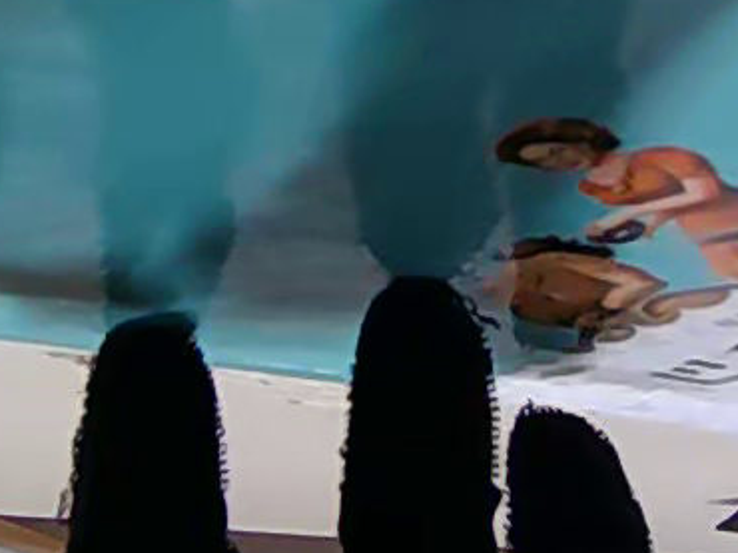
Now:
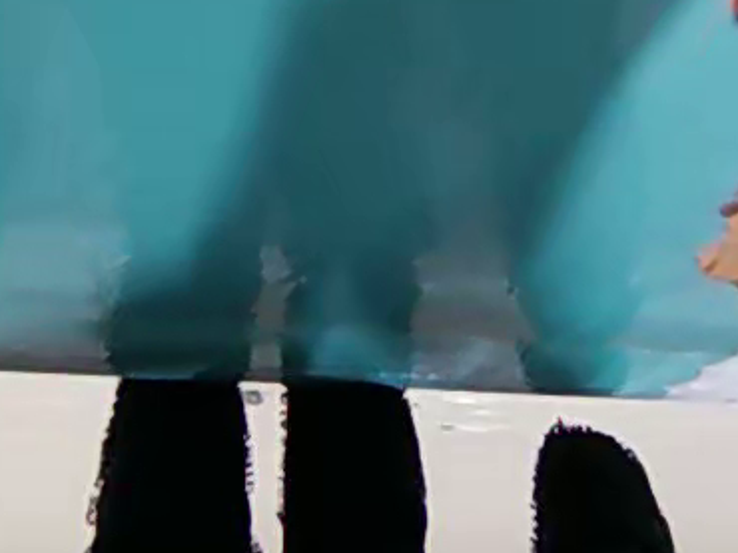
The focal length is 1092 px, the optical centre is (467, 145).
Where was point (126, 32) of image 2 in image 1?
[30, 116]
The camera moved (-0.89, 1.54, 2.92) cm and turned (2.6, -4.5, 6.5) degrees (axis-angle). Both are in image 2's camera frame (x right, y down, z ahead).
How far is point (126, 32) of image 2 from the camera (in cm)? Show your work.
Match in image 1: (30, 116)
Lens distortion: small
Without the rotation = (30, 116) rotated by (-2.6, 4.5, -6.5) degrees = (129, 209)
Shift in y = 209 - 32 = 177 px
Pixels from centre = 209 - 145 = 64 px
Depth = (focal length × move down - pixels from centre × move ahead) / shift = (1092 × 1.54 - 64 × 2.92) / 177 = (1681.68 - 186.88) / 177 = 1494.8 / 177 = 8.4 cm
